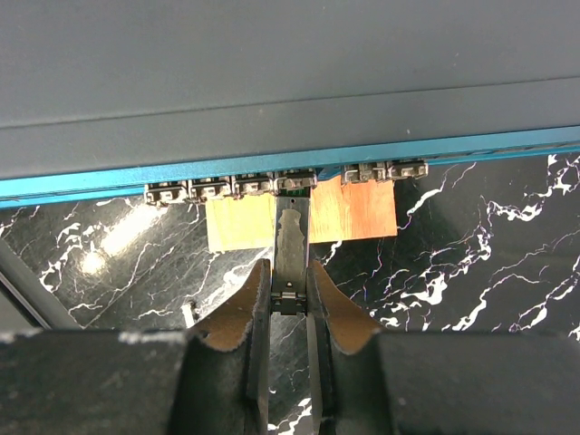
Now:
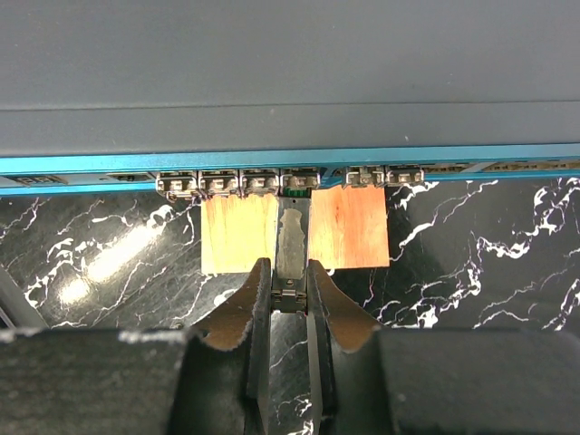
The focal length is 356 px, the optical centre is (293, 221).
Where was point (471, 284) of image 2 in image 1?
[481, 249]
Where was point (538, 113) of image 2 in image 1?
[556, 93]
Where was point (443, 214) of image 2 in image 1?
[452, 179]
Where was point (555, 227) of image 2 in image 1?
[569, 186]
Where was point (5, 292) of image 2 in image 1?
[21, 277]
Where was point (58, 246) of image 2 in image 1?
[66, 232]
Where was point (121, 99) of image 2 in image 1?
[98, 108]
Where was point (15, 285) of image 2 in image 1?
[30, 271]
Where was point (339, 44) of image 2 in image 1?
[331, 28]
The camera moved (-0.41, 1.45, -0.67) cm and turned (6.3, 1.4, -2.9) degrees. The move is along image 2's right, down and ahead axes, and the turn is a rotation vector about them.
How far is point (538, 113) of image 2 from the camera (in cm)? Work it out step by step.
Same point in image 1: (556, 93)
Lens distortion: small
With the camera's turn undone = (556, 93) rotated by (-6.3, -1.4, 2.9) degrees = (540, 150)
Parallax in y = 150 − 113 = 37 px
Pixels from centre = 150 − 221 = -71 px
Depth = (focal length × move down − pixels from centre × move ahead) ÷ parallax = (356 × 1.45 − (-71) × (-0.67)) ÷ 37 = (516.2 − 47.57) ÷ 37 = 468.63 ÷ 37 = 12.7 cm
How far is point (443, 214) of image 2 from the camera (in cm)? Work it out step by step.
Same point in image 1: (452, 179)
Lens distortion: small
With the camera's turn undone = (452, 179) rotated by (-6.3, -1.4, 2.9) degrees = (442, 226)
Parallax in y = 226 − 214 = 12 px
Pixels from centre = 226 − 221 = 5 px
Depth = (focal length × move down − pixels from centre × move ahead) ÷ parallax = (356 × 1.45 − 5 × (-0.67)) ÷ 12 = (516.2 − (-3.35)) ÷ 12 = 519.55 ÷ 12 = 43.3 cm
